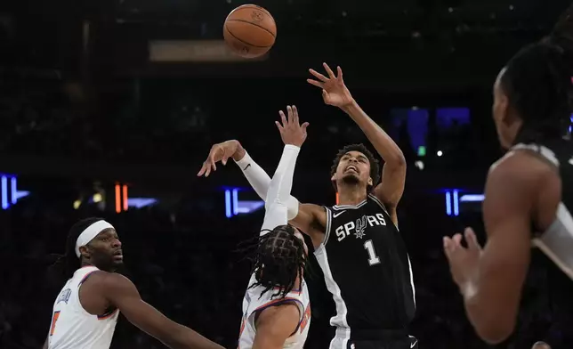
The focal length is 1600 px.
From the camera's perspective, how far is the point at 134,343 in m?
22.3

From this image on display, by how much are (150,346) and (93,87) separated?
9.45m

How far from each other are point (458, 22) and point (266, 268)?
70.6 ft

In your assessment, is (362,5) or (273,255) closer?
(273,255)

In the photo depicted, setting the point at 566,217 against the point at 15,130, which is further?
the point at 15,130

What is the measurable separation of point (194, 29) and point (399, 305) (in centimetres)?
2211

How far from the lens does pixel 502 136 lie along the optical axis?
439 cm

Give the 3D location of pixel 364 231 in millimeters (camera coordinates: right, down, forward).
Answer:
(424, 307, 8695)

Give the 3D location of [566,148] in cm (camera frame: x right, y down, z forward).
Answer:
(73, -7, 416)

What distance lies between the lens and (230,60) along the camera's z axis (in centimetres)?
3027

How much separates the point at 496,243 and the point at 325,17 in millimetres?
25686

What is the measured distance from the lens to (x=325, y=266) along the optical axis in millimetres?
8781

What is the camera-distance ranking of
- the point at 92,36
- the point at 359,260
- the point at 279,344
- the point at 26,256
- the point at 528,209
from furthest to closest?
the point at 92,36
the point at 26,256
the point at 359,260
the point at 279,344
the point at 528,209

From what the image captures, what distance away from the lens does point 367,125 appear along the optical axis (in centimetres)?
873

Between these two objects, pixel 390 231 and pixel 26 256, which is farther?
pixel 26 256

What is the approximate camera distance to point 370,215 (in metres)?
8.84

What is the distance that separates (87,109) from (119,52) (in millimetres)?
1282

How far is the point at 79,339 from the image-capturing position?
7.70m

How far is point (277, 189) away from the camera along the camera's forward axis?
852 cm

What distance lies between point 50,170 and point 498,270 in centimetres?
2324

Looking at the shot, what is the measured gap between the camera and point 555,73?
4.21m

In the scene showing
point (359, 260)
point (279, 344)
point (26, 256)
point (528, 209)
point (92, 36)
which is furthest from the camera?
point (92, 36)

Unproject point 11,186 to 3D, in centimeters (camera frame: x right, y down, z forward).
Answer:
(-483, 21, 2800)
